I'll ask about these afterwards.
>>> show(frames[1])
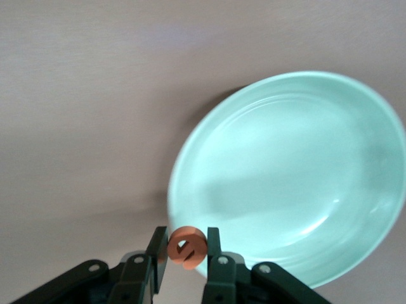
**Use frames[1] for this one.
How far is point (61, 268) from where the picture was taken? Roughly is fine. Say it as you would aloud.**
Two hundred twenty-seven millimetres

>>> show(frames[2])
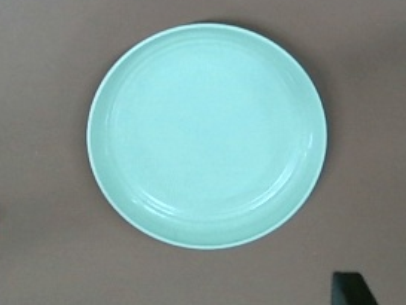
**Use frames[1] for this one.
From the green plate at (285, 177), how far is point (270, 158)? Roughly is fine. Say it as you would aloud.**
Twenty-four millimetres

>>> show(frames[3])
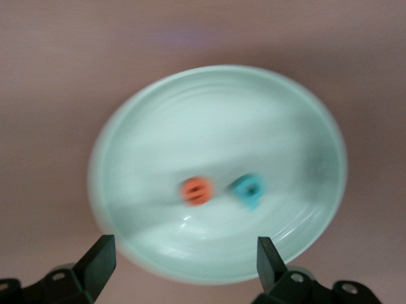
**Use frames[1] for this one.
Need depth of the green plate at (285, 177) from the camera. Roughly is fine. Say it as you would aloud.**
Two hundred sixteen millimetres

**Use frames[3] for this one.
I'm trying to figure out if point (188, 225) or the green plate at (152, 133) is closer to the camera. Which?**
The green plate at (152, 133)

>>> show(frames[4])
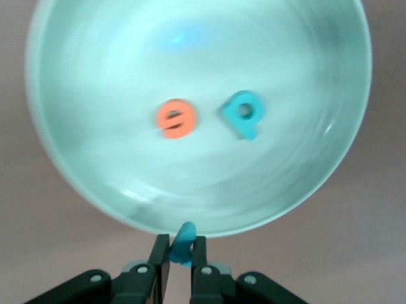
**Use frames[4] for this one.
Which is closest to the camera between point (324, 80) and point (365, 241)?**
Point (324, 80)

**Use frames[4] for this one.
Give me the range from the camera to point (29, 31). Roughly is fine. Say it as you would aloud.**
One hundred fifty-five millimetres

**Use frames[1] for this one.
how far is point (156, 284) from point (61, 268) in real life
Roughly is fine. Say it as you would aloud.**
One hundred fifty-one millimetres

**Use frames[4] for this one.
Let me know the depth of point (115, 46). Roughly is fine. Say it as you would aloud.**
One hundred fifty-seven millimetres

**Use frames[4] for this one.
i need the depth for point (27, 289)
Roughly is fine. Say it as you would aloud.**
Two hundred fifty-six millimetres

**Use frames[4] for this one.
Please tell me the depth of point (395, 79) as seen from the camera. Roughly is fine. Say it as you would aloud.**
One hundred eighty-three millimetres

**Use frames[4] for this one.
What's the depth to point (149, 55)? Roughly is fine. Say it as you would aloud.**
One hundred sixty-one millimetres

